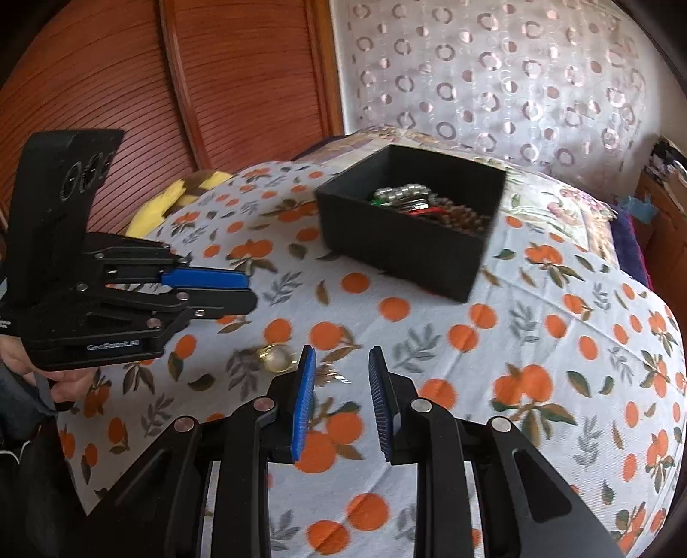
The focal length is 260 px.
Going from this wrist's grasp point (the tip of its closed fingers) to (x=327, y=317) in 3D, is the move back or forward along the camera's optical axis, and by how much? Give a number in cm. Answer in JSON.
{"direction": "forward", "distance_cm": 4.9}

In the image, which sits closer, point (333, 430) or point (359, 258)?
point (333, 430)

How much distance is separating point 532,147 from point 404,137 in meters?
1.075

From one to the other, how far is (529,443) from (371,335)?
118 millimetres

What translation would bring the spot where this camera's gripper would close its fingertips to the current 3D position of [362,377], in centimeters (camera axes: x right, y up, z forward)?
(1.0, -1.4, 1.7)

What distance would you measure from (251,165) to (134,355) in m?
1.027

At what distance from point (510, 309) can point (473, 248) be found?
0.214 feet

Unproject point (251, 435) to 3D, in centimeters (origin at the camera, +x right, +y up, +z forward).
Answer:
(-2.5, -4.0, 6.2)

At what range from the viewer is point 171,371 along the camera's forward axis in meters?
0.158

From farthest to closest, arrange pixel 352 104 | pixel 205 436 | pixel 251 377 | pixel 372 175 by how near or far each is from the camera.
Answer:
pixel 352 104
pixel 372 175
pixel 251 377
pixel 205 436

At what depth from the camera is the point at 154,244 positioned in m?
0.152

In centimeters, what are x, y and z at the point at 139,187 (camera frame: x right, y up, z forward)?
(-64.4, 32.3, 61.0)

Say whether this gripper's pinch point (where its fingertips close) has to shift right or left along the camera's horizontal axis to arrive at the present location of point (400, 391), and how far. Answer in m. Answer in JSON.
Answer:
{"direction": "right", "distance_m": 0.020}

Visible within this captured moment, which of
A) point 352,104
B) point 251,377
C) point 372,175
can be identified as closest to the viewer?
point 251,377

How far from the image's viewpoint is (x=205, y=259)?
0.241 meters

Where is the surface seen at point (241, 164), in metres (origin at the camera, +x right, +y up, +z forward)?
(-0.388, 0.482, 0.883)

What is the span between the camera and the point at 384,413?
7.9 cm

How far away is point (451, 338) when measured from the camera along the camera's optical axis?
15.5 centimetres

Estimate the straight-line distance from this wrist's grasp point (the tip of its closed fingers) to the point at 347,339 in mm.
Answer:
36

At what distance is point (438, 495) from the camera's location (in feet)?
0.146

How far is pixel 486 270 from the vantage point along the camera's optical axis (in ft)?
0.623

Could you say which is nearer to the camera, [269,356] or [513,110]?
[269,356]

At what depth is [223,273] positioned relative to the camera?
0.532 feet

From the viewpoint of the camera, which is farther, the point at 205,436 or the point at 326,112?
the point at 326,112

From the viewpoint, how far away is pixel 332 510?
9.6cm

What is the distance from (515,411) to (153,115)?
101.6 centimetres

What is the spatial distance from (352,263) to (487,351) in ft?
0.396
